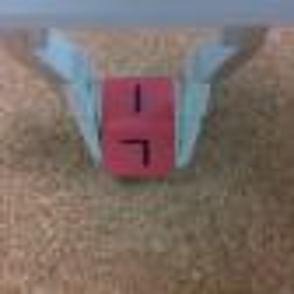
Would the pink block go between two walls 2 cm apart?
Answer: No.
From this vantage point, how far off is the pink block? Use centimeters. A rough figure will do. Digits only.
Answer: 17
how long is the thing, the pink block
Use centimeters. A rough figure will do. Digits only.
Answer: 5
